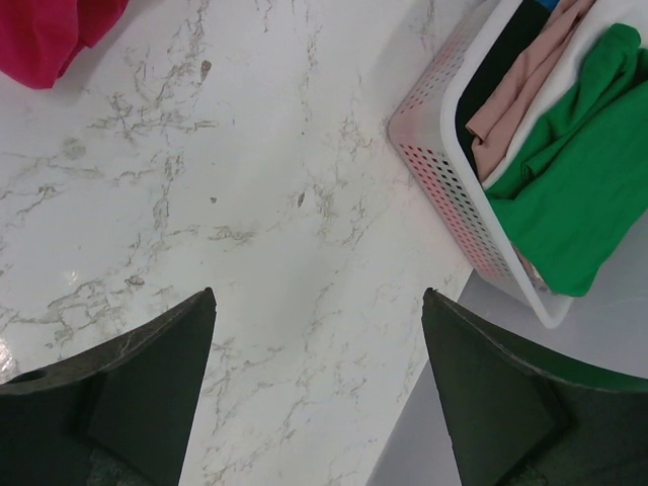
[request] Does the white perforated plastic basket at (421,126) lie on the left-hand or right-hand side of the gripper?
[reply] Right.
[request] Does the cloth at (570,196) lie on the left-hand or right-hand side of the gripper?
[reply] Right.
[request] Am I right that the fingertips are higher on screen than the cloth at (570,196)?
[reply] No.
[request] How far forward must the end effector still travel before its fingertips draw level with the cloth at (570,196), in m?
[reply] About 0.195m.
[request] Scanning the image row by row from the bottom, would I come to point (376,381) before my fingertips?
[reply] Yes.
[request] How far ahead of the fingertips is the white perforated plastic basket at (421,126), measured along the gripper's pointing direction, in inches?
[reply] About 8.3in.
